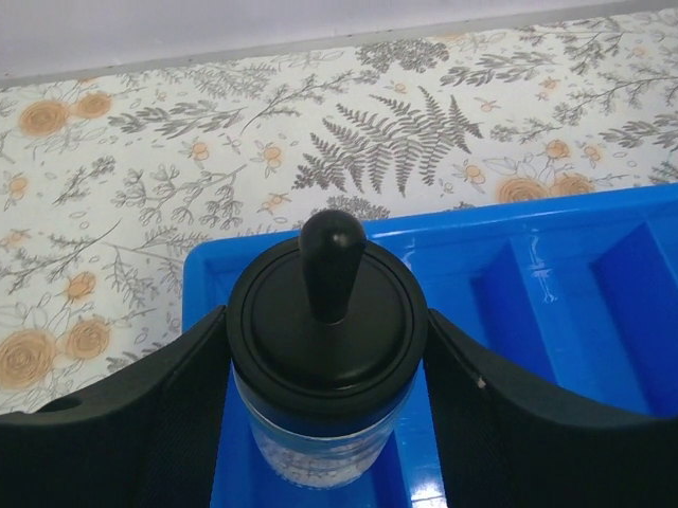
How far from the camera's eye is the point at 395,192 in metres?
0.34

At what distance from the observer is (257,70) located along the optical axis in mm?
396

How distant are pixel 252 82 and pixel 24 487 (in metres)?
0.38

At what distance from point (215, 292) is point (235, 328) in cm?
11.3

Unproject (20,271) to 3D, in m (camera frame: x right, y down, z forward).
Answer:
(-0.222, 0.012, 0.313)

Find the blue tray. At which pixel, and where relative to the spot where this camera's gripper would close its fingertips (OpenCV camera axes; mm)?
(564, 286), offset (151, 1, 151)

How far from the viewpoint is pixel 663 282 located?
9.69 inches

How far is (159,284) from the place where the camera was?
12.16 inches

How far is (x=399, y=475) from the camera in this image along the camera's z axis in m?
0.22

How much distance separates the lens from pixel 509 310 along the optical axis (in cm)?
25.6

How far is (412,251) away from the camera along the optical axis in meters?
0.25

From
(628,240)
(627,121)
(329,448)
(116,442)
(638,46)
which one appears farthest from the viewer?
(638,46)

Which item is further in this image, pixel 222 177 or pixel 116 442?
pixel 222 177

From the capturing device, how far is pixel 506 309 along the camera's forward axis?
0.845 feet

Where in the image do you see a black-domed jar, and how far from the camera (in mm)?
[327,278], 113 mm

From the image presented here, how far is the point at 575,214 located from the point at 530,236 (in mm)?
26

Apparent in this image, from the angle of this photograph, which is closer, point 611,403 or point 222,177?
point 611,403

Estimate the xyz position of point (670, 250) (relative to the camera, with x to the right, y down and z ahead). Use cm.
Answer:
(22.3, -0.2, 30.5)

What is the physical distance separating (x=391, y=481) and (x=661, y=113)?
0.36 metres
